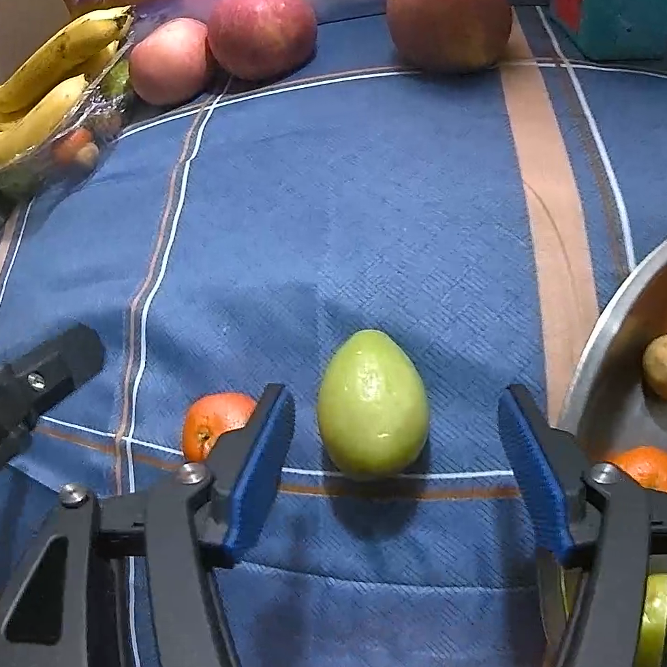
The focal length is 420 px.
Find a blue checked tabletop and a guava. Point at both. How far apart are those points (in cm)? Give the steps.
Blue checked tabletop: at (368, 199), depth ≈ 19.5 cm
Guava: at (373, 405), depth ≈ 12.8 cm
Gap in the image plane ≈ 7.9 cm
Depth gap = 19.5 − 12.8 = 6.7 cm
Straight-line distance = √(gap in the image plane² + depth gap²) = √(7.9² + 6.7²) = 10.4 cm
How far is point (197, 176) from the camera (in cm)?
22.8
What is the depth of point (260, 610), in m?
0.13
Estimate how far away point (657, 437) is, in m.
0.13
